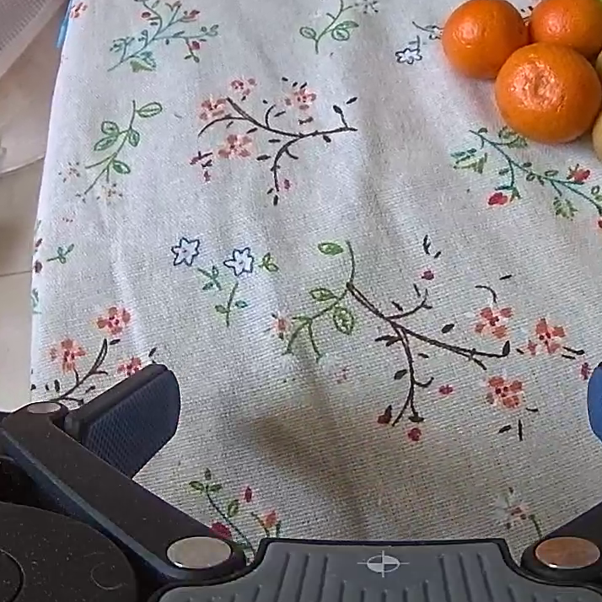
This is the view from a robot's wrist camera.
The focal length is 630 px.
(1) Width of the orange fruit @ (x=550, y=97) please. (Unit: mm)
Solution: 33 mm.
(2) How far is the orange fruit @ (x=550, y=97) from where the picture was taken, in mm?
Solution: 185 mm.
